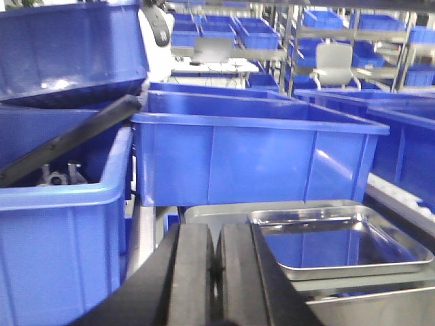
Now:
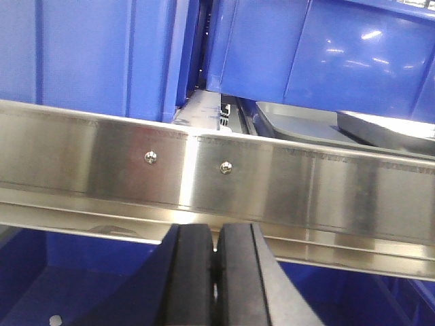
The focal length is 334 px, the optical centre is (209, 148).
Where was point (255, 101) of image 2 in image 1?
[185, 207]
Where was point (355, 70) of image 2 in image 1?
[257, 169]
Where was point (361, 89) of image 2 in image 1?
[263, 183]
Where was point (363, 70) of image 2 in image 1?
[263, 168]
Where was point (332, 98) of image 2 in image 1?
[243, 192]
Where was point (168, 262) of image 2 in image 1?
on the gripper
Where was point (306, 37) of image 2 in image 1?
[216, 152]
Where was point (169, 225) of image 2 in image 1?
out of view
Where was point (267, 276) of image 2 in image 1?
on the gripper
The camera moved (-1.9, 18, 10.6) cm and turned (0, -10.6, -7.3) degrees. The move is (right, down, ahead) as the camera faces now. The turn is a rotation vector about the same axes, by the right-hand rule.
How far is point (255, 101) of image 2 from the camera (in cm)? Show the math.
In image 1: (185, 207)
Lens distortion: small
Corrected for the turn = (185, 207) rotated by (0, 10.6, 7.3) degrees = (239, 208)
Disparity in y = 208 − 101 = 107 px
Pixels from centre = 208 − 148 = 60 px
Depth = (focal length × move down − pixels from centre × move ahead) / disparity = (334 × 18 − 60 × 10.6) / 107 = (6012 − 636) / 107 = 5376 / 107 = 50.2 cm
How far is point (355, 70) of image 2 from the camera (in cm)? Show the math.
In image 1: (257, 169)
Lens distortion: small
Corrected for the turn = (257, 169) rotated by (0, 10.6, 7.3) degrees = (319, 180)
Disparity in y = 180 − 70 = 110 px
Pixels from centre = 180 − 148 = 32 px
Depth = (focal length × move down − pixels from centre × move ahead) / disparity = (334 × 18 − 32 × 10.6) / 110 = (6012 − 339.2) / 110 = 5672.8 / 110 = 51.6 cm
